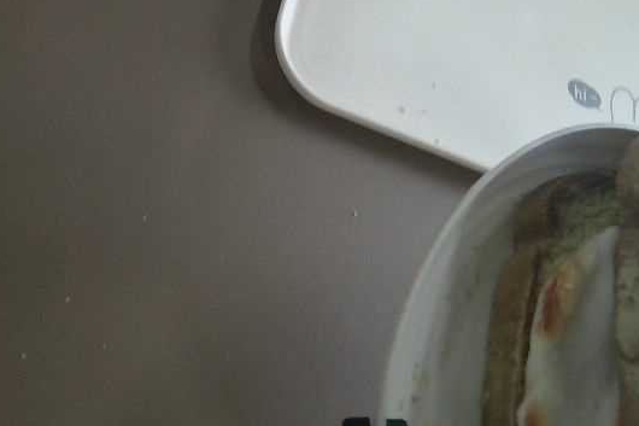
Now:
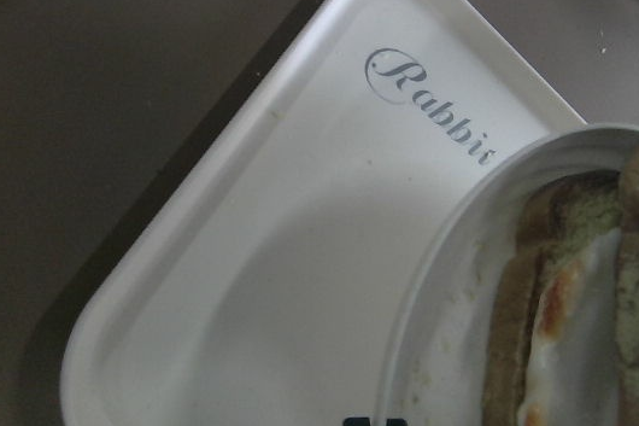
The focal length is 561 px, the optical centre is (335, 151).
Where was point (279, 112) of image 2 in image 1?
out of view
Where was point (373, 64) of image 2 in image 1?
out of view
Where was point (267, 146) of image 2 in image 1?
out of view
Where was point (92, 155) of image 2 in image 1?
out of view
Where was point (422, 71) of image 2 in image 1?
out of view
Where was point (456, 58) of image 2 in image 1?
out of view
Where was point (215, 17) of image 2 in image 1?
out of view
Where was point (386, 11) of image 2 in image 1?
out of view
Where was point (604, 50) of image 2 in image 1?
out of view
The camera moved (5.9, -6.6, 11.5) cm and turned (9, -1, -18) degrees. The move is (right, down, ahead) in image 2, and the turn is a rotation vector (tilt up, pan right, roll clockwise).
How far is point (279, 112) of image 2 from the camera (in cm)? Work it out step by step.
Match in image 1: out of view, so can't triangulate
Estimated depth ~ 20.6 cm
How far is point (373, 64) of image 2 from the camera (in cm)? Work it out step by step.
Match in image 1: out of view, so can't triangulate
Estimated depth ~ 23.3 cm
